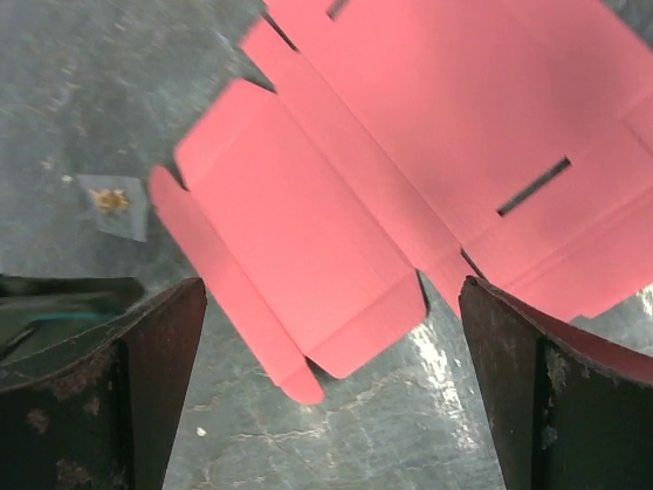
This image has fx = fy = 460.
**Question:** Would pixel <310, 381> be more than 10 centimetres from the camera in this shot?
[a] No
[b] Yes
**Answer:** b

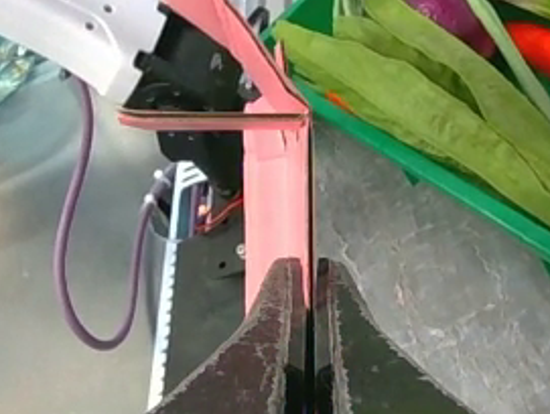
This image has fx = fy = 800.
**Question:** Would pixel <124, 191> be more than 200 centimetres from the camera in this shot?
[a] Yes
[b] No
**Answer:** b

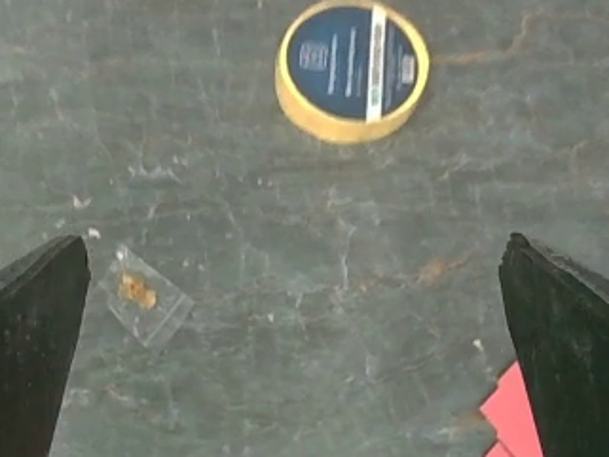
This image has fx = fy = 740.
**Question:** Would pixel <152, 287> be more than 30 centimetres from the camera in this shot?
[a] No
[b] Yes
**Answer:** b

